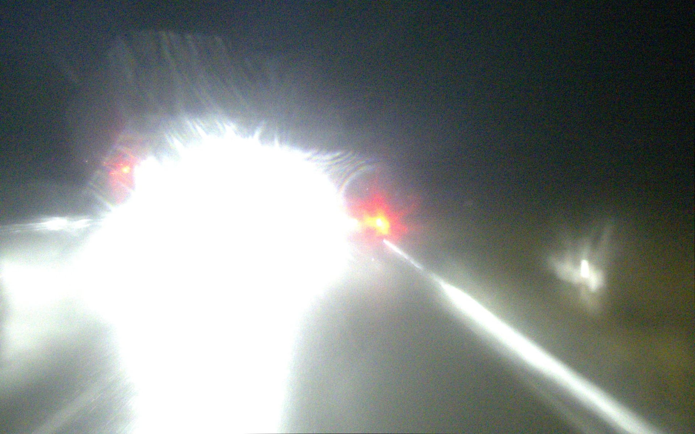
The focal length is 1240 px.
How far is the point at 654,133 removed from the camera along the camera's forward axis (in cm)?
2375

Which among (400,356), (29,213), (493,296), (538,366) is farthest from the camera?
(29,213)

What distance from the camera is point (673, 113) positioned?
25.4m

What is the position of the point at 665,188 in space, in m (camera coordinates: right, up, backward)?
(5.62, 0.43, -21.80)

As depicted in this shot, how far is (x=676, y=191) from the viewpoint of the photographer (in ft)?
67.1

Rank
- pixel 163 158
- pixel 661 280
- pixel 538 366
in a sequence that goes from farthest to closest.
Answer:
pixel 163 158, pixel 661 280, pixel 538 366

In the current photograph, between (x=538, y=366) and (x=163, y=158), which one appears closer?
(x=538, y=366)

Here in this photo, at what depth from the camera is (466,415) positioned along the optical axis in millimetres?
8635

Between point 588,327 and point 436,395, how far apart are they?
11.1 ft

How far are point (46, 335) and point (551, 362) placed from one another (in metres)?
4.76

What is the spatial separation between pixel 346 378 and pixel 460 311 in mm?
6379

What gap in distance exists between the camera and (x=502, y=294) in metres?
16.5

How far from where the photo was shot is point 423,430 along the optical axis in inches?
322

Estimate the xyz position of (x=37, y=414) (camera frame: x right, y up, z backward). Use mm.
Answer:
(-2077, -1353, -8378)

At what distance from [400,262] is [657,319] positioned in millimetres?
14848

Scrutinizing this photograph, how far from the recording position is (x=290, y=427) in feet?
26.4

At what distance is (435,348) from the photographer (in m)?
12.3

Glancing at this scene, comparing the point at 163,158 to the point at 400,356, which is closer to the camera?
the point at 400,356

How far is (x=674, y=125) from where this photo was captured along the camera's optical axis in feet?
78.4

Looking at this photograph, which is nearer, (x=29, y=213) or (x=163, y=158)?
(x=29, y=213)

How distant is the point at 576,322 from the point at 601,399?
130 inches

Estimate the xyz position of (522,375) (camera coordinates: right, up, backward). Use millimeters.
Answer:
(1484, -1361, -10390)

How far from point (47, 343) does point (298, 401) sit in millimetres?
4106
